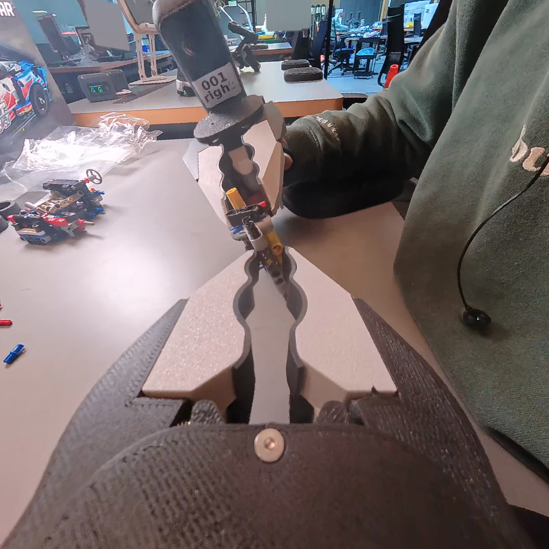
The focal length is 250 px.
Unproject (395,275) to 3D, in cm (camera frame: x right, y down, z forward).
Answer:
(12.2, 0.1, 25.4)

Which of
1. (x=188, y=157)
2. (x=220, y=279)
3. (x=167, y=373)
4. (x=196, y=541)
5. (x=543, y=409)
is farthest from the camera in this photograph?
(x=188, y=157)

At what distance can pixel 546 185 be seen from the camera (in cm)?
13.5

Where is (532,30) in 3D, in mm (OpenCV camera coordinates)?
(163, -154, 160)

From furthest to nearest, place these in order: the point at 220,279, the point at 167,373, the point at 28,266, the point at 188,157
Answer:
1. the point at 28,266
2. the point at 188,157
3. the point at 220,279
4. the point at 167,373

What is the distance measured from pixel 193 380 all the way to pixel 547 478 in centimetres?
20.4

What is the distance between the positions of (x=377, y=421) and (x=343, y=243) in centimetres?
25.7

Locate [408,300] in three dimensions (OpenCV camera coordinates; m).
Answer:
(0.121, 0.023, 0.226)

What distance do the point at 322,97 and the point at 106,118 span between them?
0.481 metres

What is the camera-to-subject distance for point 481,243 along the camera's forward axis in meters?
0.169

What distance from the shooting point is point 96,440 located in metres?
0.054

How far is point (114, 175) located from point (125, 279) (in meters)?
0.326

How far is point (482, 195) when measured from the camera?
17.6 centimetres

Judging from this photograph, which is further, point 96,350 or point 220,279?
point 96,350

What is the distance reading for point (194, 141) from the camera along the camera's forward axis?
0.244 m

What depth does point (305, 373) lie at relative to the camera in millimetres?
70

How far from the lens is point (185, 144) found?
1.942 feet

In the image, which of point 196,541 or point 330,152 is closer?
point 196,541

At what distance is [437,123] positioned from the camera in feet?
0.902

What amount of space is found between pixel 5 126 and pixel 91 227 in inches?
13.26

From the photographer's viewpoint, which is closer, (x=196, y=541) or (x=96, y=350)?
(x=196, y=541)

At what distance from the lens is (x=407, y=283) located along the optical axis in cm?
23.2

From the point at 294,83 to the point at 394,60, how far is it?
9.715 feet
